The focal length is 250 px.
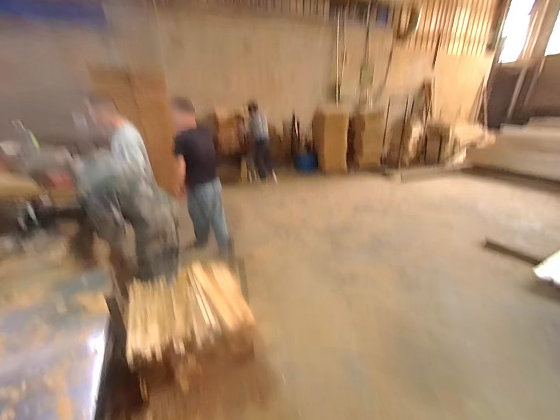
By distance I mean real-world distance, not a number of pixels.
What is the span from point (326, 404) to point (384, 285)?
1480 mm

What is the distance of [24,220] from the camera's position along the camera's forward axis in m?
1.628

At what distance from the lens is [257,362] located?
157.2 cm

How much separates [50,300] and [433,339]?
99.66 inches

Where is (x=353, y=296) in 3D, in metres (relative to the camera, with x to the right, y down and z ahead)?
(0.798, 0.943, 2.660)

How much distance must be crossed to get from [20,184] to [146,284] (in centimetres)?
120.6

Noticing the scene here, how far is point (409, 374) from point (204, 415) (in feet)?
4.288

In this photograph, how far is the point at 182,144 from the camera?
2254 mm

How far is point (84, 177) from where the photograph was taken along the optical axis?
1.355 m

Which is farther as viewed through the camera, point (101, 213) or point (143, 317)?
point (101, 213)

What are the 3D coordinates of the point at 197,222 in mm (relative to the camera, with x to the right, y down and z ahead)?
(-893, 143, 2663)

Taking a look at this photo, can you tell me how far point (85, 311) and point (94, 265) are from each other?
0.850 meters

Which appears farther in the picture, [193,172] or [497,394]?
[193,172]

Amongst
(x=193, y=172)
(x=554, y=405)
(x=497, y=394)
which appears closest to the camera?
(x=554, y=405)

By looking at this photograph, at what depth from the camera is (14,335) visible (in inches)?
38.93

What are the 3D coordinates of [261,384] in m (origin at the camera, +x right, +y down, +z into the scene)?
(-0.113, 1.046, 1.465)

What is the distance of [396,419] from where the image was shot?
1407 mm

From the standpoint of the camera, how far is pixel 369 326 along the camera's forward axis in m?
2.202

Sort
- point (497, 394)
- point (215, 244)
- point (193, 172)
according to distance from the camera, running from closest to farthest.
point (497, 394) → point (193, 172) → point (215, 244)

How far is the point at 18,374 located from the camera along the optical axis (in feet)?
2.778

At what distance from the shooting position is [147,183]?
5.253 ft

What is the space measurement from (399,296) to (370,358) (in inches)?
33.47
